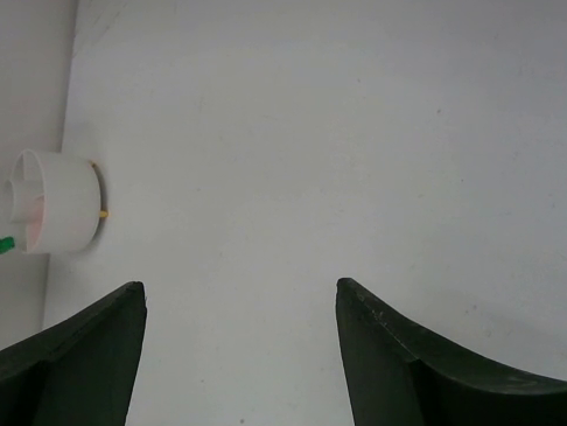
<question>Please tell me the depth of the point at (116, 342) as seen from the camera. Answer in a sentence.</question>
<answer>The point at (116, 342) is at a depth of 11.3 cm.</answer>
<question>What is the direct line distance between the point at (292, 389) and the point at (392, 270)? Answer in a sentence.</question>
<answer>distance from the point at (292, 389) to the point at (392, 270) is roughly 15.3 cm</answer>
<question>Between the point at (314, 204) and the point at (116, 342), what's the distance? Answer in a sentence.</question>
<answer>The straight-line distance between the point at (314, 204) and the point at (116, 342) is 30.6 cm.</answer>
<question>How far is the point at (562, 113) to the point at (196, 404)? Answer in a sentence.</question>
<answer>The point at (562, 113) and the point at (196, 404) are 44.5 cm apart.</answer>
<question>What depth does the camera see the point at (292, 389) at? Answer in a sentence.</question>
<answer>The point at (292, 389) is at a depth of 41.9 cm.</answer>
